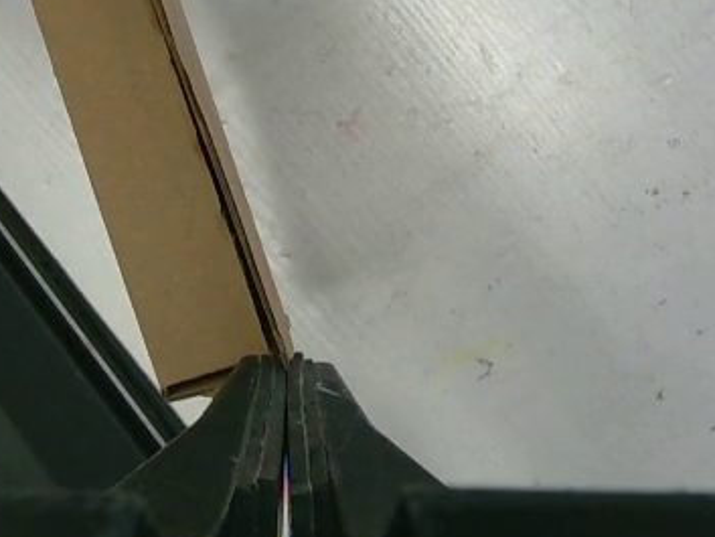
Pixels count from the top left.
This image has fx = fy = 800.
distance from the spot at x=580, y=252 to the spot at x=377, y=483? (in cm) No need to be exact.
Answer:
The distance separating the spot at x=580, y=252 and the spot at x=377, y=483 is roughly 22 cm.
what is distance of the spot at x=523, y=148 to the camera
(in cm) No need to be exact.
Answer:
The range from the camera to the spot at x=523, y=148 is 29 cm.
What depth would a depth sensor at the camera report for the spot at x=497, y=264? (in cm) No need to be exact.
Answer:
The range from the camera to the spot at x=497, y=264 is 29 cm.
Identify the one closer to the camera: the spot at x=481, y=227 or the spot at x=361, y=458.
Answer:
Depth-wise, of the spot at x=481, y=227 and the spot at x=361, y=458, the nearer is the spot at x=361, y=458.
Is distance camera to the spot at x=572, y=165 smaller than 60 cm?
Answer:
yes
